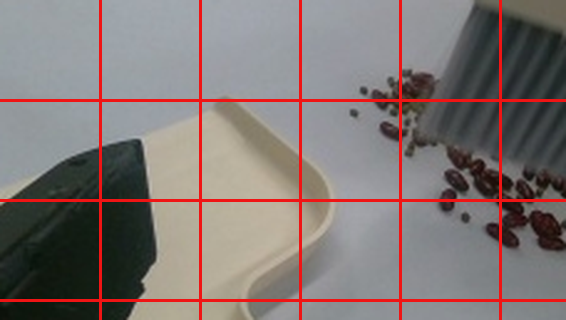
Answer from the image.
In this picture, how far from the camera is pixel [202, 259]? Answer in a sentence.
That's 0.224 m.
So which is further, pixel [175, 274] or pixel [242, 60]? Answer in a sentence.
Pixel [242, 60] is the farther one.
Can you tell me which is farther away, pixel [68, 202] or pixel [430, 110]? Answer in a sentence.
Pixel [430, 110] is the more distant one.
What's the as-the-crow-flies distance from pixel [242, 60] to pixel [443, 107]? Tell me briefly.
Around 0.151 m, point to point.
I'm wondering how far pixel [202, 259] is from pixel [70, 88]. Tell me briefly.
Just about 0.128 m.
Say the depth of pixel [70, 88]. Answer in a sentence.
It's 0.293 m away.
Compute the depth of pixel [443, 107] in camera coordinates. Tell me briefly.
Roughly 0.228 m.
